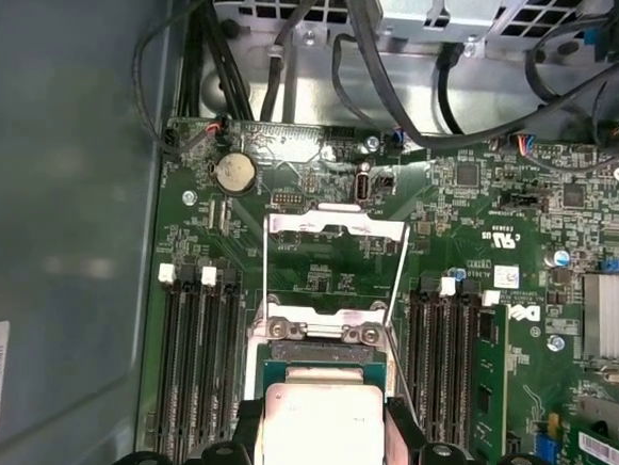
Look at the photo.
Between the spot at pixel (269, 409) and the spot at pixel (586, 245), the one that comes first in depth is the spot at pixel (269, 409).
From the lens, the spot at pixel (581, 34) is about 24.4 cm away.
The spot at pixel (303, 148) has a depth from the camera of 22.7 cm.
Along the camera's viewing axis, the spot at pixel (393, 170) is 22.7 cm out.
